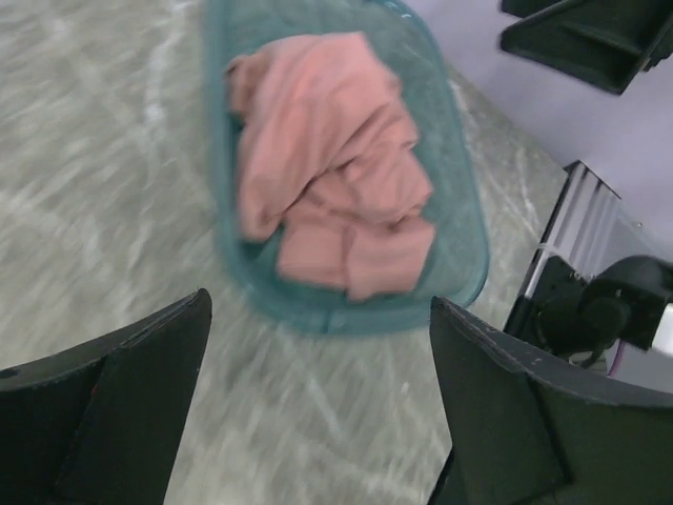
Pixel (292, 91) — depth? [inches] 13.4 in
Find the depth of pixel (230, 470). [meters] 0.325 m
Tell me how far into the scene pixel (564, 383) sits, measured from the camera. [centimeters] 7.2 cm
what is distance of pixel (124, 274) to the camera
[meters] 0.340 m
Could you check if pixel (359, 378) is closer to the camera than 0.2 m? No
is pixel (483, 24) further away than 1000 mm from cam No
